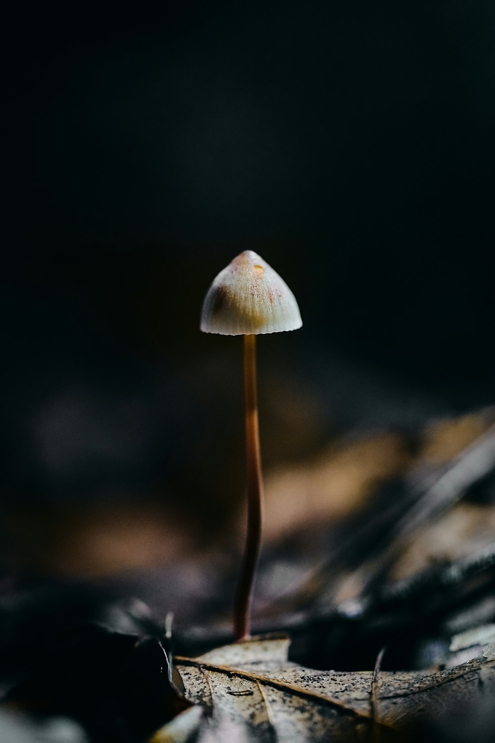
[request] Actual length of the mushroom at <251, 316>, please. I need it in inches. Number only.
[reply] 2.1
[request] What's the range from the camera to the mushroom stem at <251, 496>? I need it in inches. Number only.
[reply] 5.0
[request] Depth reading at the mushroom at <251, 316>? I need it in inches. Number only.
[reply] 4.6
[request] Quick check: the white mushroom cap at <249, 300> wider than 0.94in?
[reply] no
